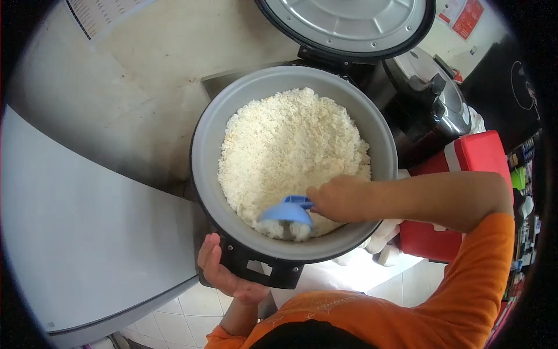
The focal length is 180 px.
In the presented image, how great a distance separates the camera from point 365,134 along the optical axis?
13.54 inches

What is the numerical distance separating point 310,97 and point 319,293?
0.449 metres

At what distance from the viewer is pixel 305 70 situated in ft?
1.055

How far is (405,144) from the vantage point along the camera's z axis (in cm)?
37.6

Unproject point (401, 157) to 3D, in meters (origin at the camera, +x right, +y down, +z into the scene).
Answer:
(0.357, -0.052, 0.403)

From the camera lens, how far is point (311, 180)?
42.2cm

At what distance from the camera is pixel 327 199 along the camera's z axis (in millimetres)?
258

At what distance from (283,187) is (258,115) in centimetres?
18.0

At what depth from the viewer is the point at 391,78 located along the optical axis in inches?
13.33

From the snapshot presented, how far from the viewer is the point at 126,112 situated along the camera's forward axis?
50.4 cm

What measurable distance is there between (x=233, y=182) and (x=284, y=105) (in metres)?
0.208

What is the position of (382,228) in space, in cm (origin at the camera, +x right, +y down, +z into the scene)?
(34.9, 16.7, 47.4)

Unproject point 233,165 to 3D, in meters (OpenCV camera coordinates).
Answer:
(-0.080, -0.021, 0.364)

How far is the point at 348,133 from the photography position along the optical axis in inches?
13.34

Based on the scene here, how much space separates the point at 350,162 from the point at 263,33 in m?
0.410

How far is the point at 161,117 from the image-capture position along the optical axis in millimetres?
591
